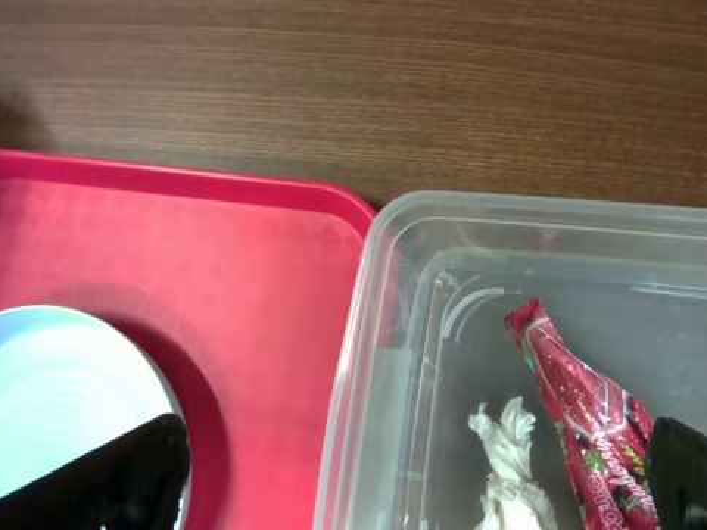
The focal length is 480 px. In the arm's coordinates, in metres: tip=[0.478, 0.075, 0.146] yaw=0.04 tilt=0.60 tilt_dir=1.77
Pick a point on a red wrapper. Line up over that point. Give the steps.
Red wrapper: pixel (603, 420)
Going straight down, the gripper lands at: (448, 381)
Offset right in the picture ≈ 0.071 m
Offset up in the picture ≈ -0.014 m
Picture right, in the arm's axes = (cos(yaw), sin(yaw)) = (cos(0.04), sin(0.04)) = (0.999, 0.040)
Picture up, in the arm's axes = (-sin(yaw), cos(yaw)) = (-0.040, 0.999)
Move = offset right × picture right + offset up × picture up = 0.071 × (0.999, 0.040) + (-0.014) × (-0.040, 0.999) = (0.071, -0.011) m
Target = tip + move = (0.478, 0.075) + (0.071, -0.011) = (0.549, 0.064) m
Distance to move = √(0.071² + (-0.011)²) = 0.072 m
Lined up already (within 0.02 m)? 0.072 ≥ 0.02, so no
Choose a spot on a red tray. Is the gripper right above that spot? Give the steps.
Red tray: pixel (203, 256)
Going straight down, the gripper lands at: (448, 381)
Offset right in the picture ≈ -0.139 m
Offset up in the picture ≈ 0.067 m
Picture right, in the arm's axes = (cos(yaw), sin(yaw)) = (cos(0.04), sin(0.04)) = (0.999, 0.040)
Picture up, in the arm's axes = (-sin(yaw), cos(yaw)) = (-0.040, 0.999)
Move = offset right × picture right + offset up × picture up = -0.139 × (0.999, 0.040) + 0.067 × (-0.040, 0.999) = (-0.142, 0.061) m
Target = tip + move = (0.478, 0.075) + (-0.142, 0.061) = (0.336, 0.136) m
Distance to move = √((-0.142)² + 0.061²) = 0.155 m
Lined up (within 0.02 m)? 0.155 ≥ 0.02, so no
